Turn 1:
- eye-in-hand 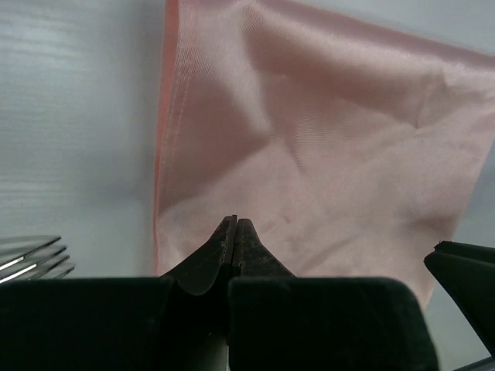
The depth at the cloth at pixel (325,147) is 7.5 inches.
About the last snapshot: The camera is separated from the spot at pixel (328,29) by 6.4 inches.
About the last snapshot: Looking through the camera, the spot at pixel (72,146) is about 5.6 inches away.
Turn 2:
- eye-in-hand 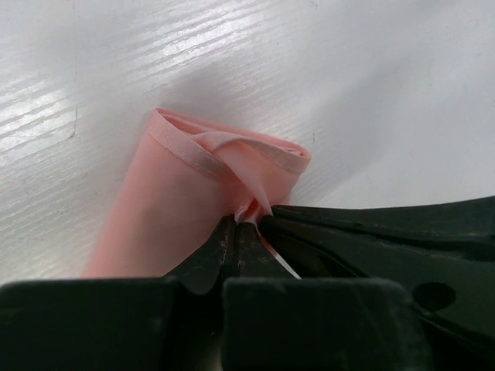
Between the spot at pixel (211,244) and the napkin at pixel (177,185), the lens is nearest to the spot at pixel (211,244).
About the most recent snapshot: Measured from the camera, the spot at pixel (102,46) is 4.6 inches away.
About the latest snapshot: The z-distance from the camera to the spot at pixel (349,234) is 3.7 inches.
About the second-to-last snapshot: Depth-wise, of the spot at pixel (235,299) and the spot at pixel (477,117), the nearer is the spot at pixel (235,299).
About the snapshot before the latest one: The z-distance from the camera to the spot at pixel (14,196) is 5.5 inches.
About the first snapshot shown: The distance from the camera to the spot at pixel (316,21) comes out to 6.2 inches.
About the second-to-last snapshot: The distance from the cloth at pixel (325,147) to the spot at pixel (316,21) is 2.8 inches.
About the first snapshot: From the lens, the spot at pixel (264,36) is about 6.0 inches away.
